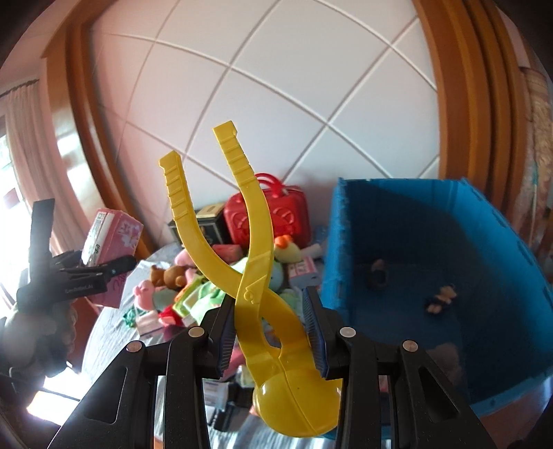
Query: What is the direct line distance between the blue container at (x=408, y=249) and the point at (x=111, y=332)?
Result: A string stretched from the blue container at (x=408, y=249) to the point at (x=111, y=332) would measure 115 centimetres.
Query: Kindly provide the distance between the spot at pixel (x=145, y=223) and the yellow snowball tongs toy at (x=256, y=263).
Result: The distance separating the spot at pixel (x=145, y=223) and the yellow snowball tongs toy at (x=256, y=263) is roughly 124 centimetres.
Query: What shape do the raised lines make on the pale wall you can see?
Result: They cross to make diamond shapes.
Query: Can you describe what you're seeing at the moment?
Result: I see a yellow tongs-like plastic toy close to my black gripper fingers, with a jumble of colourful items, a big blue bin and another robot gripper holding a box in a room with a pale padded wall.
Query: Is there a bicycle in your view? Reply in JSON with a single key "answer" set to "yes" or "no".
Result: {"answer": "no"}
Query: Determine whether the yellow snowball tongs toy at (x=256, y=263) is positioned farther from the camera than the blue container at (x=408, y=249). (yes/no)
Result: no
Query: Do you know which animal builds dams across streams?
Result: The beaver.
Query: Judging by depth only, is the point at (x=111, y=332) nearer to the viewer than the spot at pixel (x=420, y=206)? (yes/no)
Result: no
